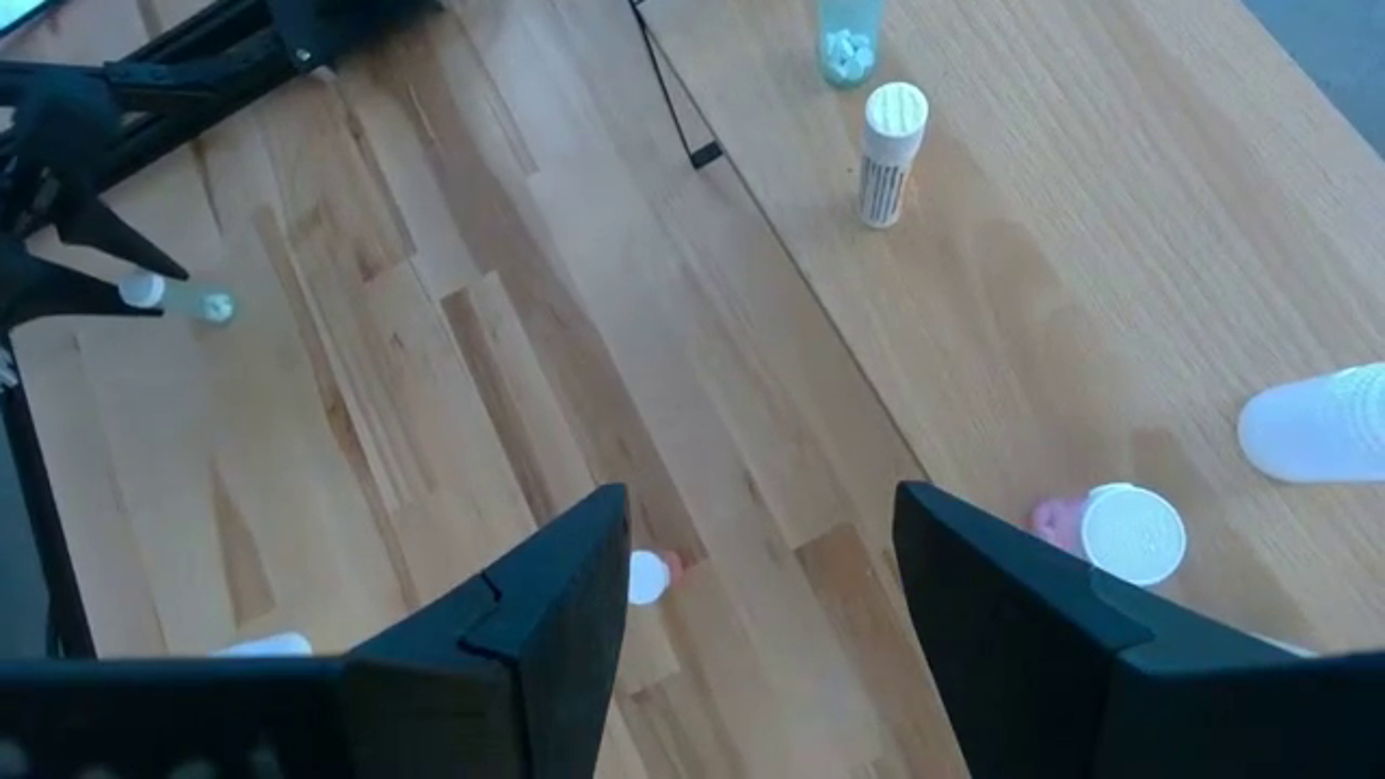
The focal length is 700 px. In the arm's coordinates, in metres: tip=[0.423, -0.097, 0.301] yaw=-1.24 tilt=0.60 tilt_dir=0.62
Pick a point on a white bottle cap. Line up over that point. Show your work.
White bottle cap: at (652, 576)
Where the gripper would land: (829, 535)
Gap right in the picture ≈ -0.087 m
Gap up in the picture ≈ -0.021 m
Picture right, in the arm's axes = (cos(yaw), sin(yaw)) = (cos(-1.24), sin(-1.24)) = (0.325, -0.946)
Picture up, in the arm's axes = (-sin(yaw), cos(yaw)) = (0.946, 0.325)
Move = gap right × picture right + gap up × picture up = -0.087 × (0.325, -0.946) + (-0.021) × (0.946, 0.325) = (-0.048, 0.075) m
Target = tip + move = (0.423, -0.097) + (-0.048, 0.075) = (0.375, -0.022) m
Distance to move = √((-0.048)² + 0.075²) = 0.089 m
Lined up already (within 0.02 m)? 0.089 ≥ 0.02, so no
